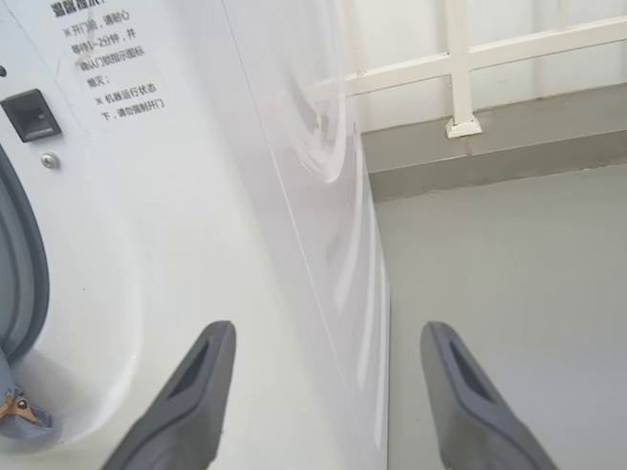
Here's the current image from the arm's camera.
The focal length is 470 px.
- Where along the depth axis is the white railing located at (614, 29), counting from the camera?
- 84.5 centimeters
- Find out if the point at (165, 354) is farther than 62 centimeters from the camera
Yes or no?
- no
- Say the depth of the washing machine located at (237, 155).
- 20.6 centimeters
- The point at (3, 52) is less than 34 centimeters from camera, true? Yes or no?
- yes
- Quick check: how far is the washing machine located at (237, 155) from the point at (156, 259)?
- 7.0 centimeters
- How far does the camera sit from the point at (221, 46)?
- 20.1 centimeters
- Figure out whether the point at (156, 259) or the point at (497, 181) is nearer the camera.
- the point at (156, 259)
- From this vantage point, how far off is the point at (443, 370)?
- 8.9 centimeters
